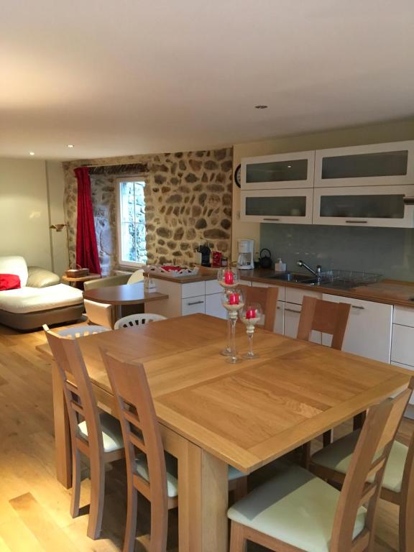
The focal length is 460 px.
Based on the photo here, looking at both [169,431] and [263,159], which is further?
[263,159]

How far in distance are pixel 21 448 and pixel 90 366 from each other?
4.18 feet

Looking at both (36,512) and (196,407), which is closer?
(196,407)

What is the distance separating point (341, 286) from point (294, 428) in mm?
2588

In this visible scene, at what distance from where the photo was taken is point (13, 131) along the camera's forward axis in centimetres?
434

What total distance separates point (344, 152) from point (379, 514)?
2708 mm

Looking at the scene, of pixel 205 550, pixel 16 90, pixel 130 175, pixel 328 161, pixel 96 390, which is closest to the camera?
pixel 205 550

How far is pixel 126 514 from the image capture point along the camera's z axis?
2.24 m

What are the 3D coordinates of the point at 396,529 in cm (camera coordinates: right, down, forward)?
(92, 123, 224)

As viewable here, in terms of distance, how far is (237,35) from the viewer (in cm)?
190

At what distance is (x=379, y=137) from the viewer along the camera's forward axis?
3936 millimetres

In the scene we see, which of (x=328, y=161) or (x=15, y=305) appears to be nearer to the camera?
(x=328, y=161)

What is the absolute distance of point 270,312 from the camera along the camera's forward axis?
119 inches

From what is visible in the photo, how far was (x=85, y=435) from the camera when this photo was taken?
2.28 meters

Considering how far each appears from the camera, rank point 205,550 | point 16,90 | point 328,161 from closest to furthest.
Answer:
1. point 205,550
2. point 16,90
3. point 328,161

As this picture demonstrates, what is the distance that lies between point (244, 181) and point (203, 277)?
1.13m

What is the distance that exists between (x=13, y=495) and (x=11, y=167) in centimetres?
569

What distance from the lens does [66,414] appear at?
8.27ft

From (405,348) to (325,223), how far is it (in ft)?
4.23

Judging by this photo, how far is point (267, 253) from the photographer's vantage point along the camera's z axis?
503cm

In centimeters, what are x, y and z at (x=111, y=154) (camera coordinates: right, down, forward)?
(-134, -169, 643)

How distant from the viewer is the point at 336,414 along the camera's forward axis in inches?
66.4

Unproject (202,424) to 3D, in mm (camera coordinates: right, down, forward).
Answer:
(-16, 522, 1624)
